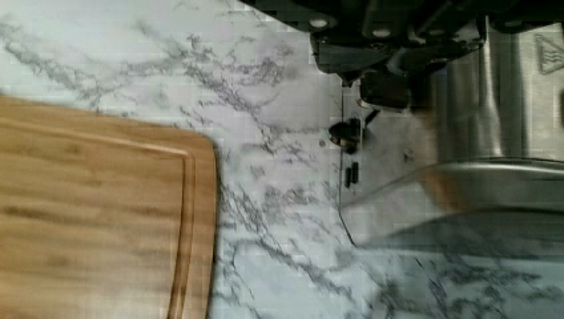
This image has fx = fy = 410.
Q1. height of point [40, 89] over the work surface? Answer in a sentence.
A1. Its height is 0 mm.

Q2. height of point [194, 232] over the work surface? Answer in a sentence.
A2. It's 18 mm up.

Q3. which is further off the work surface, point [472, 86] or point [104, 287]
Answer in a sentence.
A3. Point [472, 86] is higher.

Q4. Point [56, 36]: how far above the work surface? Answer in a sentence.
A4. It's 0 mm up.

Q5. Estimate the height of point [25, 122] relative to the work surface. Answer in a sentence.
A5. Its height is 16 mm.

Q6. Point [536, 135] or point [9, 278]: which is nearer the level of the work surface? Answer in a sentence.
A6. It's point [9, 278].

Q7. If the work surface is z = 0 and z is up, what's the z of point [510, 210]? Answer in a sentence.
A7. It's 173 mm up.

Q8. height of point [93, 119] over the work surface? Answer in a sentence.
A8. It's 17 mm up.

